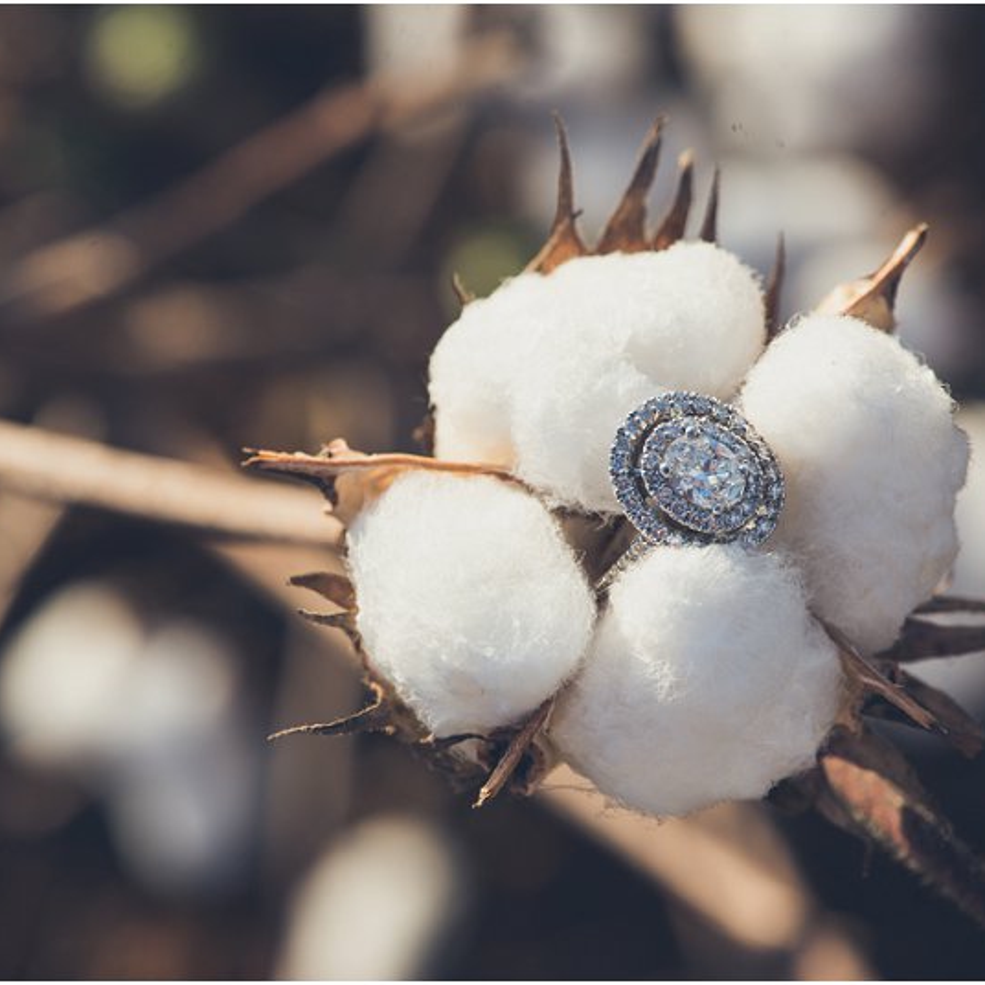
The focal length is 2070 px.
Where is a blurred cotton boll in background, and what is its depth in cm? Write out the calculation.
Pixel: (136, 734)
Opposite edges: (41, 609), (243, 877)
Size in the image = sqrt((243 - 41)^2 + (877 - 609)^2) = 336 px
Real size: about 6.5 cm
Distance from the camera = focal length * real size / size in the image = 2070 * 6.5 / 336 = 40.0 cm
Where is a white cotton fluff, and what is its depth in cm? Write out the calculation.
Pixel: (859, 471)
Opposite edges: (826, 317), (895, 636)
Size in the image = sqrt((895 - 826)^2 + (636 - 317)^2) = 326 px
Real size: about 2.9 cm
Distance from the camera = focal length * real size / size in the image = 2070 * 2.9 / 326 = 18.4 cm
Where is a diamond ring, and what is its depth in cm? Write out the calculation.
Pixel: (693, 475)
Opposite edges: (614, 441), (780, 511)
Size in the image = sqrt((780 - 614)^2 + (511 - 441)^2) = 180 px
Real size: about 1.6 cm
Distance from the camera = focal length * real size / size in the image = 2070 * 1.6 / 180 = 18.4 cm
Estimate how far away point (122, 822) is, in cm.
40.6
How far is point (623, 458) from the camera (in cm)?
18.0
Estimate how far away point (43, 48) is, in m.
0.424
